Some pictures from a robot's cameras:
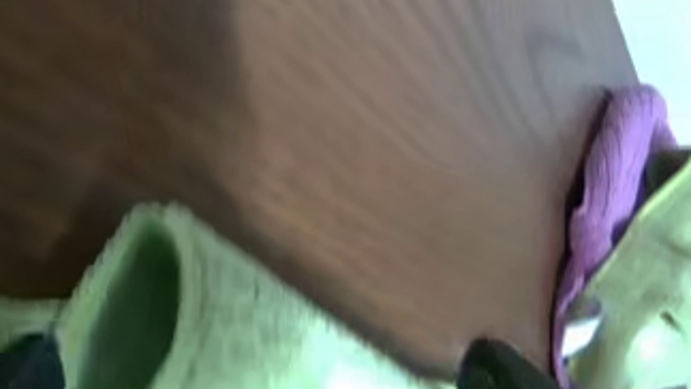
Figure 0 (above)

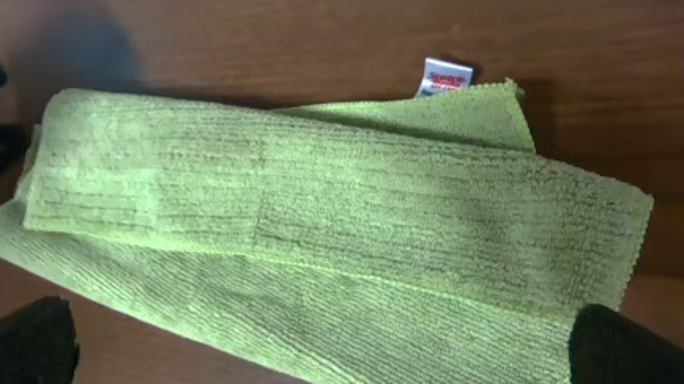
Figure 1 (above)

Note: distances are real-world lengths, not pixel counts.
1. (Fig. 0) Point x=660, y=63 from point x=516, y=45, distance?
approx. 0.302 m
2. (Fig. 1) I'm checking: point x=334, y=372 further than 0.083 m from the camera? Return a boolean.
true
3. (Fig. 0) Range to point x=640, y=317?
approx. 0.404 m
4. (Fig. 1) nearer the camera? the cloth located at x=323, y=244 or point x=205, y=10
the cloth located at x=323, y=244
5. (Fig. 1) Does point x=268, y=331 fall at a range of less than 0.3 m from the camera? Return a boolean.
true
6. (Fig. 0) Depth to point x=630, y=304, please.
approx. 0.404 m
